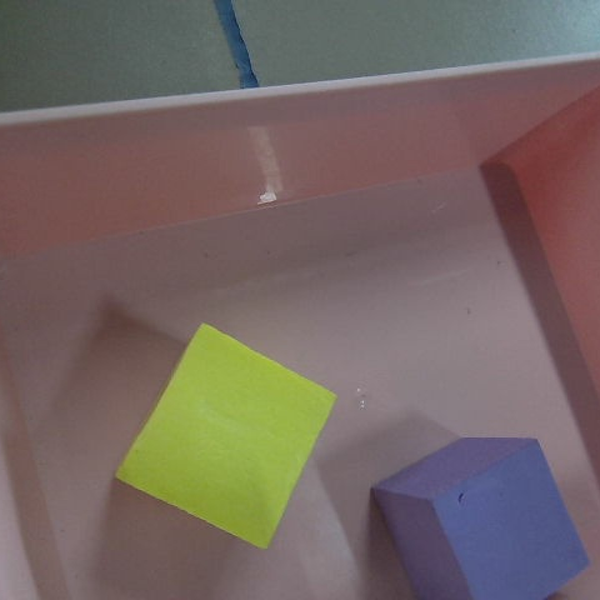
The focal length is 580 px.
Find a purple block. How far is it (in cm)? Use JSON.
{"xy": [479, 521], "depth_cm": 24.2}
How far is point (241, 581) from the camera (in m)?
0.262
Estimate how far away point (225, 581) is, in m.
0.260
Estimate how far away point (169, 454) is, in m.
0.207
